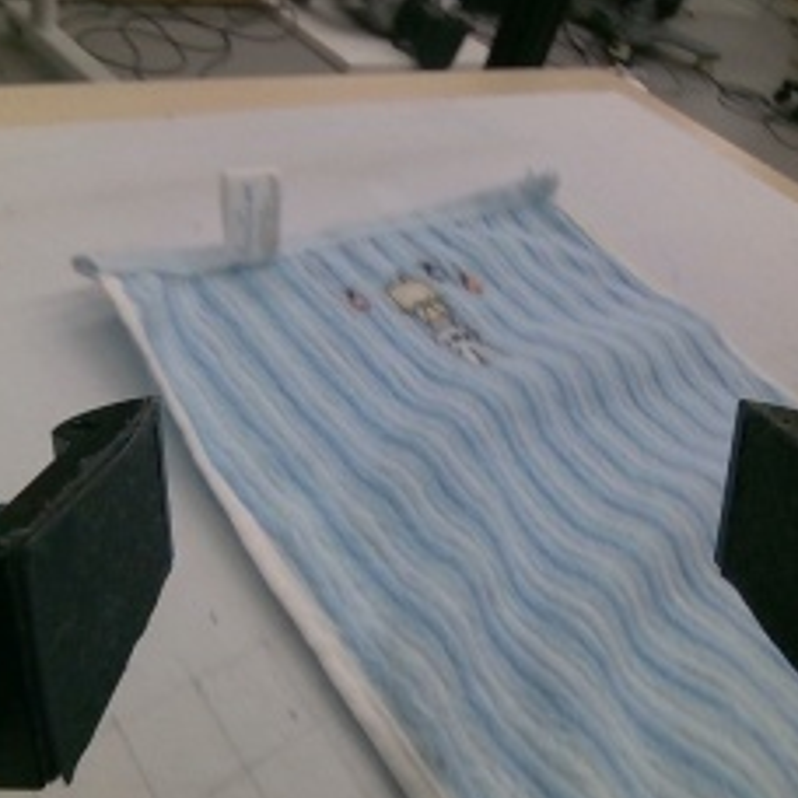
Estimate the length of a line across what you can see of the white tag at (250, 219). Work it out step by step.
Physical size ≈ 3.5 cm
Edge pixels: (250, 169), (250, 260)
Size in the image = 260 - 169 = 91 px
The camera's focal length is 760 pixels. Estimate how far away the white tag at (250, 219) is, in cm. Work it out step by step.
Depth = focal length · physical size / size in the image = 760 · 3.5 / 91 = 29.2 cm
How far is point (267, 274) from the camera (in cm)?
30.6
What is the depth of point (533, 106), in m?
0.532
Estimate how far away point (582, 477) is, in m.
0.269
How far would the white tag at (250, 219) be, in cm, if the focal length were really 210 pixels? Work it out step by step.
Depth = focal length · physical size / size in the image = 210 · 3.5 / 91 = 8.1 cm
